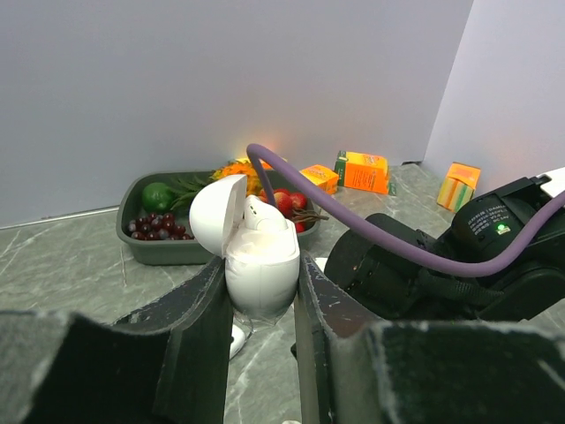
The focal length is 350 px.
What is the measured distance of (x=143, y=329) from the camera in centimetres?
6.4

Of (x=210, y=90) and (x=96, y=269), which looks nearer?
(x=96, y=269)

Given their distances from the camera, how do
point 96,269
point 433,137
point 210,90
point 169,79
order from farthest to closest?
point 433,137
point 210,90
point 169,79
point 96,269

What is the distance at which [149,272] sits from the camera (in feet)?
1.860

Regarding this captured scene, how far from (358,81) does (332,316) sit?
849 mm

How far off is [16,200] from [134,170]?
0.221 metres

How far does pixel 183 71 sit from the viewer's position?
0.662 meters

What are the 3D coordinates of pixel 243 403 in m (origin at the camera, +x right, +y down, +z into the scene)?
(-0.044, 0.219, 0.399)

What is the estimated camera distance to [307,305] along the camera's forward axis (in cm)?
8.9

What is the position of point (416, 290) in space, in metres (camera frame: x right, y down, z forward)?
(0.095, 0.053, 0.242)

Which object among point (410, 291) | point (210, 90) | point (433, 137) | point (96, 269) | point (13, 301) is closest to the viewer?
point (410, 291)

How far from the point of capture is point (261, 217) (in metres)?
0.137

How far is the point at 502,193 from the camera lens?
9.87 inches

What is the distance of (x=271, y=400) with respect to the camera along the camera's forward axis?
0.403m

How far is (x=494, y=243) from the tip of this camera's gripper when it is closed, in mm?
167

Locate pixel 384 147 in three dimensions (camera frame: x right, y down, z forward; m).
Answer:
(0.293, -0.188, 0.982)

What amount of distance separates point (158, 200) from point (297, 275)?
596 millimetres

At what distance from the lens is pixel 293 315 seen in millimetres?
512

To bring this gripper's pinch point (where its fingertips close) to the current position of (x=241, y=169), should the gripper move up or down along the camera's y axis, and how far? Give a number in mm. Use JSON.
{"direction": "up", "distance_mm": 107}

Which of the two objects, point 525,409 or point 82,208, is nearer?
point 525,409

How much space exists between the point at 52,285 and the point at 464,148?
97.5 centimetres

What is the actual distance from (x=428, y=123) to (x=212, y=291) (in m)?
1.036

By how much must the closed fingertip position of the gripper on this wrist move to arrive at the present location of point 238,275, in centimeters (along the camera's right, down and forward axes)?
(-0.7, 0.1, -4.2)

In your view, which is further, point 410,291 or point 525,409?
point 410,291

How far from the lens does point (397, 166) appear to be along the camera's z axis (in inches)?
39.70

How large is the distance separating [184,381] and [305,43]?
77.7cm

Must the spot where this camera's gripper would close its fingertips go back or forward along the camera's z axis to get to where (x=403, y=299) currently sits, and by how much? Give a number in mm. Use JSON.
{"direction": "forward", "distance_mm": 95}
